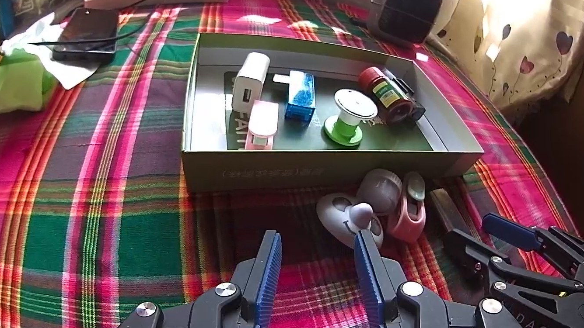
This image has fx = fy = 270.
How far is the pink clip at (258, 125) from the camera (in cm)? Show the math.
Physical size ≈ 1.8 cm
Edge pixels: (248, 124), (277, 128)
Size in pixels = √((277 - 248)² + (128 - 124)²) = 29 px
Distance = focal length · physical size / size in pixels = 270 · 1.8 / 29 = 16.8 cm
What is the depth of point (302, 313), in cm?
12.5
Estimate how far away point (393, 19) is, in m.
0.392
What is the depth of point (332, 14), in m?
0.451
